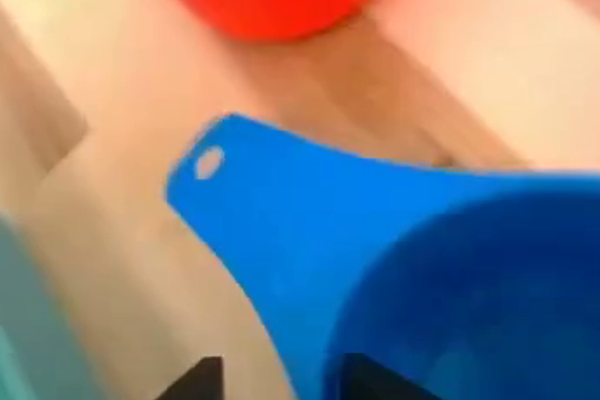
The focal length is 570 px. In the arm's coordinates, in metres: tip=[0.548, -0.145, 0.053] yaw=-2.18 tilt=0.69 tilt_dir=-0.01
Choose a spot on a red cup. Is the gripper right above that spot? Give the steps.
Red cup: at (263, 0)
Spot straight below the gripper: (339, 386)
Offset right in the image ~ -0.009 m
Offset up in the image ~ 0.100 m
Image right, in the arm's axes = (cos(yaw), sin(yaw)) = (cos(-2.18), sin(-2.18)) = (-0.572, -0.820)
Image up, in the arm's axes = (-sin(yaw), cos(yaw)) = (0.820, -0.572)
Move = offset right * image right + offset up * image up = -0.009 * (-0.572, -0.820) + 0.100 * (0.820, -0.572) = (0.087, -0.050) m
Target = tip + move = (0.548, -0.145) + (0.087, -0.050) = (0.635, -0.195) m
Distance to move = sqrt(0.087**2 + (-0.050)**2) = 0.100 m
Lined up (within 0.02 m)? 0.100 >= 0.02, so no
